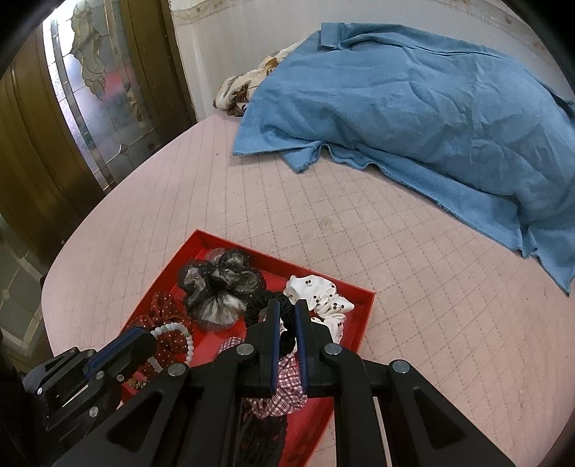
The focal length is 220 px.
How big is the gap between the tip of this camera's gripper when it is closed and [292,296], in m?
0.087

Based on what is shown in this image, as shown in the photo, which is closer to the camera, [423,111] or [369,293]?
[369,293]

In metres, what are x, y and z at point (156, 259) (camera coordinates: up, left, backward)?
(-0.018, 0.196, -0.299)

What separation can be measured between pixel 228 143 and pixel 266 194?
0.758ft

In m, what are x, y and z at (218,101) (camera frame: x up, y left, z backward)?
(0.507, 0.227, -0.619)

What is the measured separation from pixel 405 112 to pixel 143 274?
520 millimetres

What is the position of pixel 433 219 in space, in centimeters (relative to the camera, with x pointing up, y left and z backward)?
(4.9, -25.5, -31.4)

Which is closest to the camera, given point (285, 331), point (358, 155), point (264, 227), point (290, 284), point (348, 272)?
point (285, 331)

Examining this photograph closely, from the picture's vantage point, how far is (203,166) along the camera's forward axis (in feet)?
1.483

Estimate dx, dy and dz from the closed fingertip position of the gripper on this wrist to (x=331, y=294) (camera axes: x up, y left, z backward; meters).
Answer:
(-0.009, -0.046, -0.082)

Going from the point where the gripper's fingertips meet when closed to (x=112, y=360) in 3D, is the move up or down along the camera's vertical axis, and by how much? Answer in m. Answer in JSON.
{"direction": "down", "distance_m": 0.031}

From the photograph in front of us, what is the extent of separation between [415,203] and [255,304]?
1.128 ft

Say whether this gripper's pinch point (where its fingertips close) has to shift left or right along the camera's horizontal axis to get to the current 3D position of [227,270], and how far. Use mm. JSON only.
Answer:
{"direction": "left", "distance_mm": 58}

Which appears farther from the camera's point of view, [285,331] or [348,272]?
[348,272]

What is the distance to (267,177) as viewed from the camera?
0.401 m

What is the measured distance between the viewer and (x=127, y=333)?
0.375 feet

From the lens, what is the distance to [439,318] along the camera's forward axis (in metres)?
0.218

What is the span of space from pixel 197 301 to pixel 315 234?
183mm

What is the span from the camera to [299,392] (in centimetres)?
16.3

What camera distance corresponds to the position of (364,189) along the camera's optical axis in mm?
368

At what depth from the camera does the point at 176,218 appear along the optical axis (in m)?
0.353

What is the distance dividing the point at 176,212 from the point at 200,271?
196 millimetres

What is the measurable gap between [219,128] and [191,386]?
2.123 ft

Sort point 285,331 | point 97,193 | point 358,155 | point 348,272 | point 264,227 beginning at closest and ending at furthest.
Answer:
point 285,331, point 348,272, point 264,227, point 358,155, point 97,193

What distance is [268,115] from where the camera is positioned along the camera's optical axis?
0.444m

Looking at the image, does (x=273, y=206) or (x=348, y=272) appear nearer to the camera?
(x=348, y=272)

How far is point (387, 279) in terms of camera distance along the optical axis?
0.259 meters
